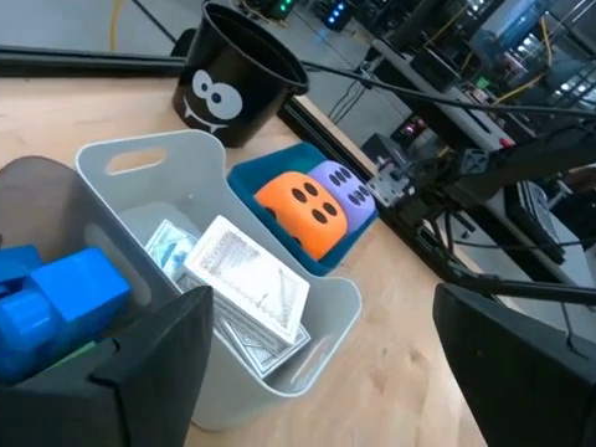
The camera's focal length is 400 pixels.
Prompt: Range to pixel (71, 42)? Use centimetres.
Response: ~205 centimetres.

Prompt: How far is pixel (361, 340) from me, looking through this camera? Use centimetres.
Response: ~42 centimetres.

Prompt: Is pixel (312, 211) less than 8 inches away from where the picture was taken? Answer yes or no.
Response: No.

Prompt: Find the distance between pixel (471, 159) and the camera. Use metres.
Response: ~0.57 metres.

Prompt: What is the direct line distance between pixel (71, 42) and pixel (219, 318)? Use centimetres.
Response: ~234 centimetres.

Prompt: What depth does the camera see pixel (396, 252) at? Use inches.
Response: ~24 inches.

